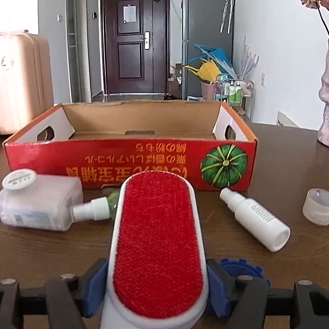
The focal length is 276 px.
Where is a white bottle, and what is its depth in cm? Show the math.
Location: (256, 220)
Edges: (243, 228), (263, 207)
Size in the image = √((263 - 243)² + (228 - 207)²) = 29 px
Actual size ≈ 3.0 cm
Depth = focal length · actual size / size in the image = 276 · 3.0 / 29 = 28.6 cm
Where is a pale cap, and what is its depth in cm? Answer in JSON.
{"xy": [321, 207], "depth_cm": 27.7}
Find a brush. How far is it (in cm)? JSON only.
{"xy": [158, 247], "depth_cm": 13.7}
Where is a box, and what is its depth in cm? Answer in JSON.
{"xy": [130, 163], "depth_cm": 32.9}
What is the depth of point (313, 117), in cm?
101.9
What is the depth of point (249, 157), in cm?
32.1
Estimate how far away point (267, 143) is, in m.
0.506
